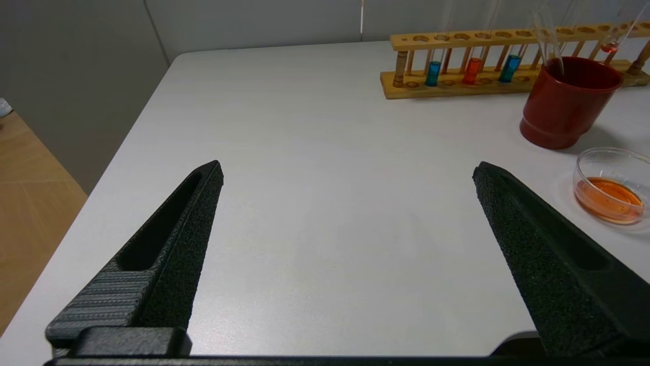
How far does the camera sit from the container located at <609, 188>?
11.9 inches

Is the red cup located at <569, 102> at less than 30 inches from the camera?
yep

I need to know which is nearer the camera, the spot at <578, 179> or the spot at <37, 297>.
the spot at <37, 297>

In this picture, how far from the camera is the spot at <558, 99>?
12.6 inches

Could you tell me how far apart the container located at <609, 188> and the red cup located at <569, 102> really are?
3.5 inches

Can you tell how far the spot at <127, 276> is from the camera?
2.4 inches

